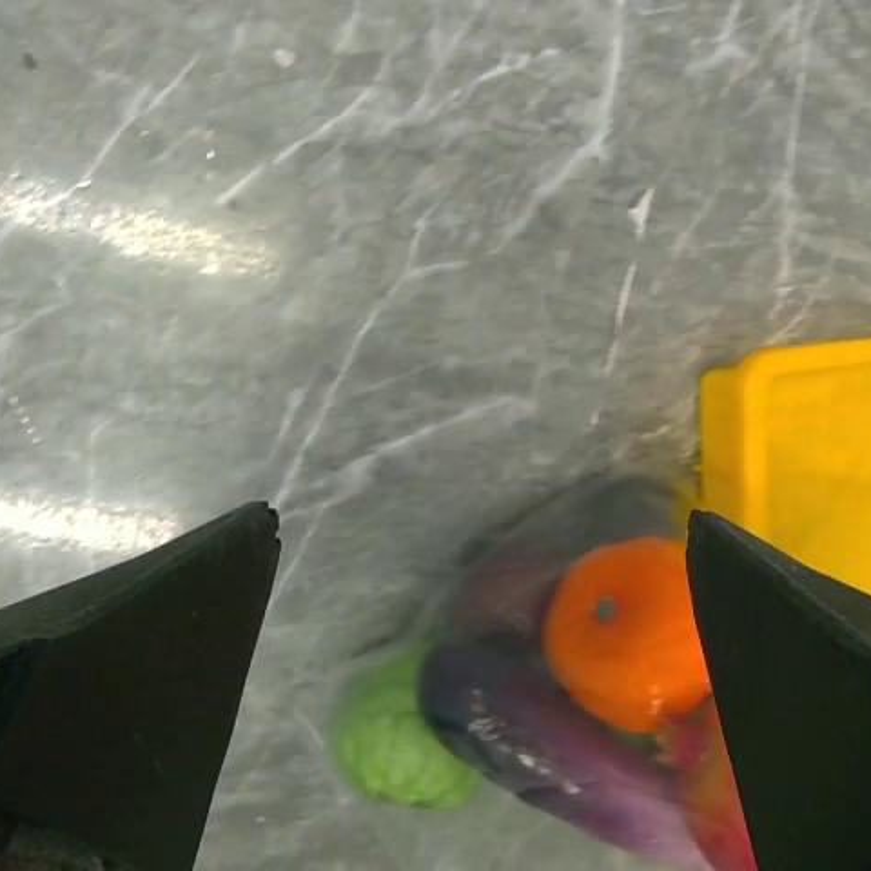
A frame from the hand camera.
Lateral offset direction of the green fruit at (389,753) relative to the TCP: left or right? left
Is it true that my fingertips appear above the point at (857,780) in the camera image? Yes
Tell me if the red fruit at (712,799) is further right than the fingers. Yes
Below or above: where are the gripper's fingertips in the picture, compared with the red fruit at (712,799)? Above
